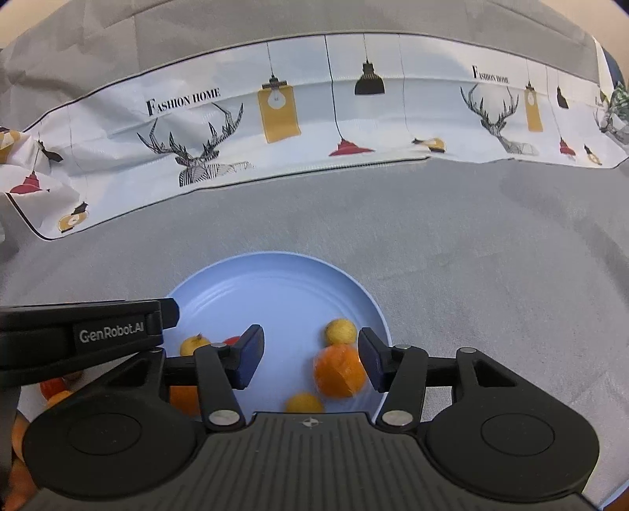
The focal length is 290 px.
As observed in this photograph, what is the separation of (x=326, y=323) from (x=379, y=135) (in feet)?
1.251

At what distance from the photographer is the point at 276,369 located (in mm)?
212

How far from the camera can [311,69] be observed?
417 mm

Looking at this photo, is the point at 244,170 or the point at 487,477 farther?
the point at 244,170

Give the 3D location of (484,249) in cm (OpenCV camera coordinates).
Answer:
(19.1, -1.5, 28.7)

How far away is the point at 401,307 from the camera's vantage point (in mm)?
245

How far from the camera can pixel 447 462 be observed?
0.041 m

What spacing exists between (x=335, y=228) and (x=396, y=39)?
0.391m

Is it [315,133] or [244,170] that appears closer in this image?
[244,170]

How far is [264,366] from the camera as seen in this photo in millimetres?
214

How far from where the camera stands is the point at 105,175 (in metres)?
0.420

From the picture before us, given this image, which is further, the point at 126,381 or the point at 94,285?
the point at 94,285

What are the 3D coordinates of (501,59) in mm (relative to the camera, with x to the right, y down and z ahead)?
(421, -454, 430)

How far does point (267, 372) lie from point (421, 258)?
0.604 feet

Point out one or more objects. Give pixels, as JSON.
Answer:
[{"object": "red fruit", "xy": [231, 339]}]

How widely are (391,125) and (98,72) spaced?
1.782ft

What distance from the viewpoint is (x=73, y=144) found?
13.92 inches

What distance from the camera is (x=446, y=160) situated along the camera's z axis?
414 millimetres
